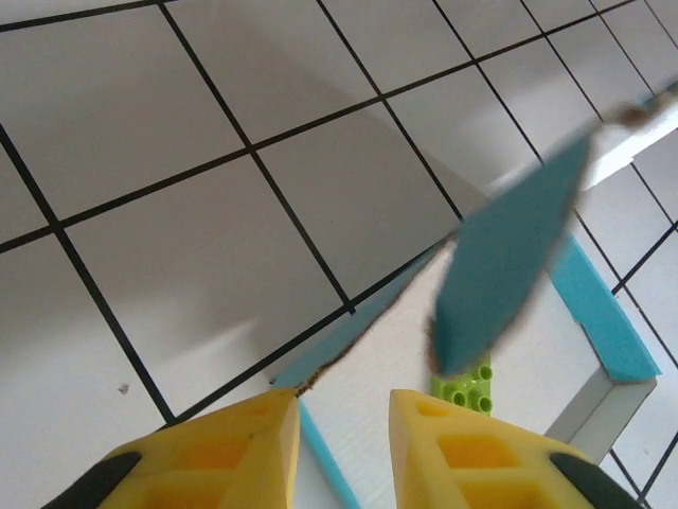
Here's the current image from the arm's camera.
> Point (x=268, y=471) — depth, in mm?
62 mm
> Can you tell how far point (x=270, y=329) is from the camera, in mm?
205 mm
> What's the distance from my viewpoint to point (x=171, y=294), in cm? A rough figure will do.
19 cm
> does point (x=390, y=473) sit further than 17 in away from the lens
no
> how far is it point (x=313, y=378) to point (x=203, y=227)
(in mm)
90 mm
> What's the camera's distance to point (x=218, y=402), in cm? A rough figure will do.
19 cm
